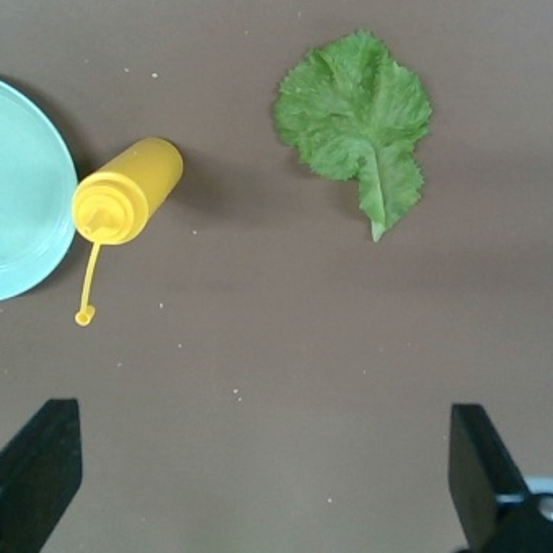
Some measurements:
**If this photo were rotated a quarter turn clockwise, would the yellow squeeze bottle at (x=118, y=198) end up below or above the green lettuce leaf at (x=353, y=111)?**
Above

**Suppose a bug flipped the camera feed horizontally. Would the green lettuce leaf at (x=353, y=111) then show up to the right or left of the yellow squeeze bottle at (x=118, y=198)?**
Left

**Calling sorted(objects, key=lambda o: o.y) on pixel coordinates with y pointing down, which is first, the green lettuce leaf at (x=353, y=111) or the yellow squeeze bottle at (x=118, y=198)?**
The green lettuce leaf

